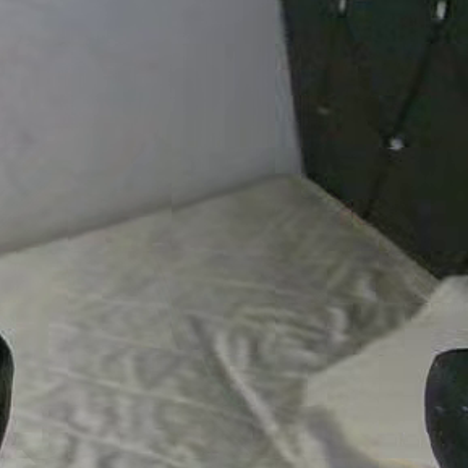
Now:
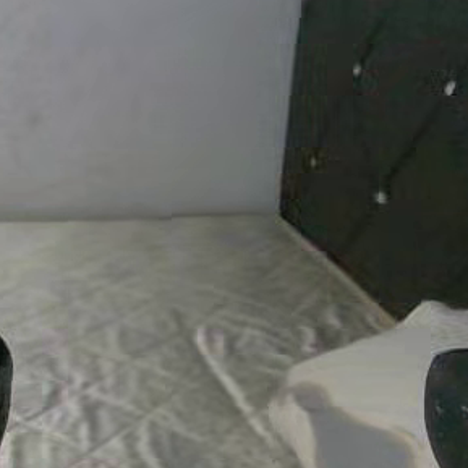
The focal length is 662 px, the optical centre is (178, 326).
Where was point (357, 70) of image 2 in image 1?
[342, 4]
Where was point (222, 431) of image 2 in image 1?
[246, 463]
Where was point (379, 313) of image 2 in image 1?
[419, 272]
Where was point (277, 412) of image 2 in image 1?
[299, 435]
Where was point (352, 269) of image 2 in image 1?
[385, 225]
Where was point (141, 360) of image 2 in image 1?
[159, 388]
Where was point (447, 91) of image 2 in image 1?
[439, 13]
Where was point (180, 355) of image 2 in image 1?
[200, 373]
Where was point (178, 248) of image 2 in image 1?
[198, 240]
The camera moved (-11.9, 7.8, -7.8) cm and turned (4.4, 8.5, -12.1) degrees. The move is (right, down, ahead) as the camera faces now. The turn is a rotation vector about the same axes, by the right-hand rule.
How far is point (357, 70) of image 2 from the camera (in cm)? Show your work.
Match in image 1: (342, 4)
Lens distortion: small
With the camera's turn undone = (342, 4) rotated by (-4.4, -8.5, 12.1) degrees = (292, 102)
Disparity in x = 292 − 357 = -65 px
Pixels from centre = 292 − 178 = 114 px
Depth = (focal length × move right − pixels from centre × move ahead) ÷ disparity = (662 × (-11.9) − 114 × (-7.8)) ÷ (-65) = (-7877.8 − (-889.2)) ÷ (-65) = -6988.6 ÷ (-65) = 107.5 cm
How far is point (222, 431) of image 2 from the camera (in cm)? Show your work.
Match in image 1: (246, 463)
Lens distortion: small
With the camera's turn undone = (246, 463) rotated by (-4.4, -8.5, 12.1) degrees = (112, 518)
Disparity in x = 112 − 222 = -110 px
Pixels from centre = 112 − 178 = -66 px
Depth = (focal length × move right − pixels from centre × move ahead) ÷ disparity = (662 × (-11.9) − (-66) × (-7.8)) ÷ (-110) = (-7877.8 − 514.8) ÷ (-110) = -8392.6 ÷ (-110) = 76.3 cm
